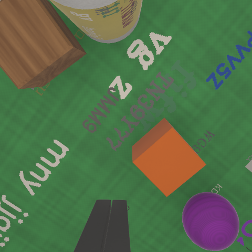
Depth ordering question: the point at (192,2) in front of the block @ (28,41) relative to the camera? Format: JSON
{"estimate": false}

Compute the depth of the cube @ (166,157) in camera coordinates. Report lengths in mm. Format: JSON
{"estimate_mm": 137}

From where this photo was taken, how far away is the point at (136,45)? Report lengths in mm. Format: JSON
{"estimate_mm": 154}

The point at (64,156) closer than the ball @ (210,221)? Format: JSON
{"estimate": false}

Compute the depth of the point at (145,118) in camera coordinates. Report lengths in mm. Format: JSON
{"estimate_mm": 166}

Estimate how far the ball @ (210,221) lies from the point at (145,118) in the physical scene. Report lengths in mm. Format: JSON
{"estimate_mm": 83}

